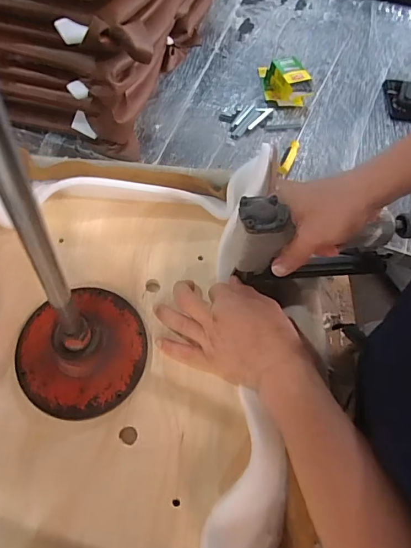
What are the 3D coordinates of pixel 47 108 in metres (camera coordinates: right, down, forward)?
(-0.402, -0.423, 0.998)

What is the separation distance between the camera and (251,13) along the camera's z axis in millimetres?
1378

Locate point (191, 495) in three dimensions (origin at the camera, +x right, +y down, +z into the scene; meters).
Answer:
(-0.017, 0.212, 0.460)

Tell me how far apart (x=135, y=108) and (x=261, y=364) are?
80.4 centimetres

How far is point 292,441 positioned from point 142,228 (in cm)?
31.9

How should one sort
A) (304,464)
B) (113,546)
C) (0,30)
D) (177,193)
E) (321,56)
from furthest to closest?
1. (321,56)
2. (0,30)
3. (177,193)
4. (113,546)
5. (304,464)

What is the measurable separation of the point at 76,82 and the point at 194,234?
1.811 feet

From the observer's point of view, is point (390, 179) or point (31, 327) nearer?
point (390, 179)

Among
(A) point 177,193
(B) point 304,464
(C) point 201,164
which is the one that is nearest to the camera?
(B) point 304,464

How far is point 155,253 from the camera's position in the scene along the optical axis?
1.863ft

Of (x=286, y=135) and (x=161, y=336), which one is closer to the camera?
(x=161, y=336)

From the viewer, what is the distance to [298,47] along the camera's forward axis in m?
1.307

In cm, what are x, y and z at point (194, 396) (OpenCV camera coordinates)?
(-1.5, 12.9, 49.3)

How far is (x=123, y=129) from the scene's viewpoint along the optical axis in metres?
1.028

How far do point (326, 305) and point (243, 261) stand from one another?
7.25 inches

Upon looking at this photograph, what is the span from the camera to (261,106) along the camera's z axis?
118.1cm

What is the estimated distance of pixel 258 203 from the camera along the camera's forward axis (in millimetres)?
442

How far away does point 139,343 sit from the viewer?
504 mm

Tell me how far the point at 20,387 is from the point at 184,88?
1009 mm

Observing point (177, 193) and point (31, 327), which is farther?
point (177, 193)

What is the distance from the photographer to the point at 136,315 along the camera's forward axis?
51.6cm

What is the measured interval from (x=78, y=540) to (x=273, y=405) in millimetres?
222

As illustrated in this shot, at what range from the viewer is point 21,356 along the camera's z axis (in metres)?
0.486
